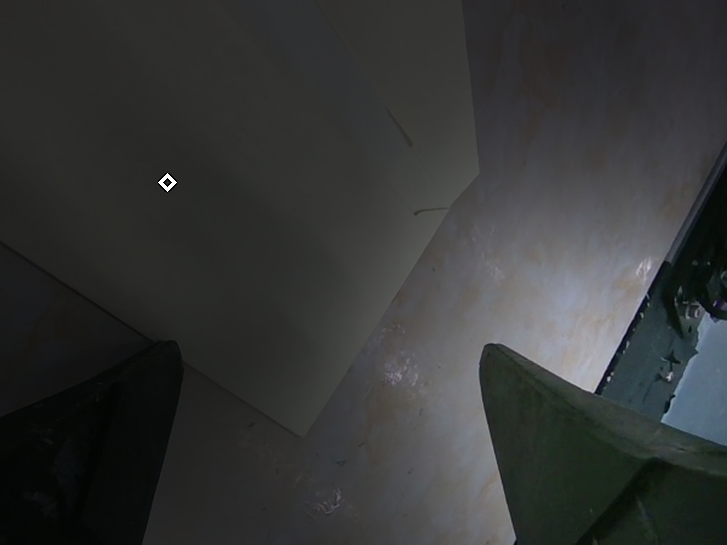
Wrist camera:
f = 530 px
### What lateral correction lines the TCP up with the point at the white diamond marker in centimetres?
Left 4.3 centimetres.

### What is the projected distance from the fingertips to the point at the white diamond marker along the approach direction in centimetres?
3.3 centimetres.

